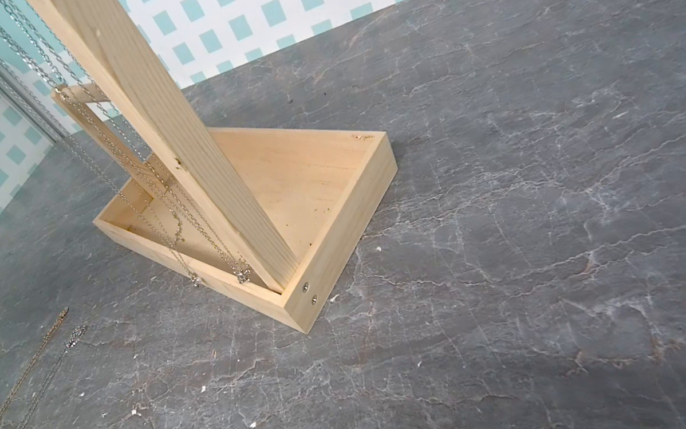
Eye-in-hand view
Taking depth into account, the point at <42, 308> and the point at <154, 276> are 17.5 centimeters apart.
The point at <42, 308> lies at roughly 40.2 centimeters from the camera.
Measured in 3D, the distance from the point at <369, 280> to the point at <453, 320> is 6.1 centimeters.
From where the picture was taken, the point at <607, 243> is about 24.1 centimeters away.
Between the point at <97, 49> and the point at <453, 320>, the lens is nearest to the point at <97, 49>.
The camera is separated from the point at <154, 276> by 36.5 centimeters.
